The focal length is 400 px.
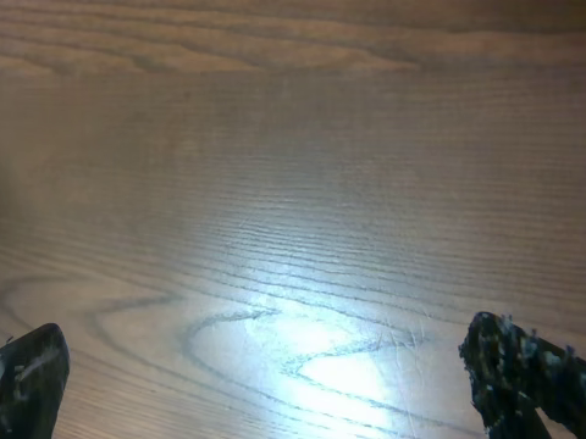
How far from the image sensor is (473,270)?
271 mm

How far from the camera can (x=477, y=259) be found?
0.27 meters

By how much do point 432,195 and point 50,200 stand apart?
317 millimetres

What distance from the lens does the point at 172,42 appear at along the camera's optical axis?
0.29 meters

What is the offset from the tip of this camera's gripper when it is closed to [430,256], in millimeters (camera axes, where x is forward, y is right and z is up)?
(181, 101, 9)

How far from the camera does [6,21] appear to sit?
0.32 metres

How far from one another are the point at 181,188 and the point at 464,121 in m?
0.20

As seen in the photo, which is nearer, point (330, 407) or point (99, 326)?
point (330, 407)

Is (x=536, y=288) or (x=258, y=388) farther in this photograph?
(x=258, y=388)

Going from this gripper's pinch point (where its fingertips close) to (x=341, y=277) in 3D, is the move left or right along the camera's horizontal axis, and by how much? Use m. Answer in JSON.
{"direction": "right", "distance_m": 0.043}

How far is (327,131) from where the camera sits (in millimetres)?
276

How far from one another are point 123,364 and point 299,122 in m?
0.27

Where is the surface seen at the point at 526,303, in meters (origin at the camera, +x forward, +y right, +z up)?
(0.267, 0.149, -0.053)

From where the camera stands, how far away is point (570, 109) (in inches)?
9.61

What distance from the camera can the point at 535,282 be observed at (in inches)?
10.40

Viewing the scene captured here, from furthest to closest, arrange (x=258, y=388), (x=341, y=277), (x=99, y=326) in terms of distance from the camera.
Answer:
1. (x=99, y=326)
2. (x=258, y=388)
3. (x=341, y=277)

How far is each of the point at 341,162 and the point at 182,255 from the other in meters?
0.15

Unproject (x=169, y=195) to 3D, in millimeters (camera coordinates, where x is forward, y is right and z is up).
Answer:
(310, -100, 19)

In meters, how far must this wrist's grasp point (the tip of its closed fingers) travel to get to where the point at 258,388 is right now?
0.25

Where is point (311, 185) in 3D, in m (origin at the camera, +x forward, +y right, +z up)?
(0.285, 0.013, 0.024)

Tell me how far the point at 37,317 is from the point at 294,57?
33.8 centimetres

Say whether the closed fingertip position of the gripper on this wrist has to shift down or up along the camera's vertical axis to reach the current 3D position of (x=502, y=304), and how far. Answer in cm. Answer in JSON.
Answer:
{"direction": "down", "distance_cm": 2.1}

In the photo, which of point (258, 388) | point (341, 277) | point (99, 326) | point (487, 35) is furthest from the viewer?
point (99, 326)

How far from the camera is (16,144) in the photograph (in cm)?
33.5

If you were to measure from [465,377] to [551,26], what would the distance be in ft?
0.74

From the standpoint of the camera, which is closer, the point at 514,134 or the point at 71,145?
the point at 514,134

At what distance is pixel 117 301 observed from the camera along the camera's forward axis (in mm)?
339
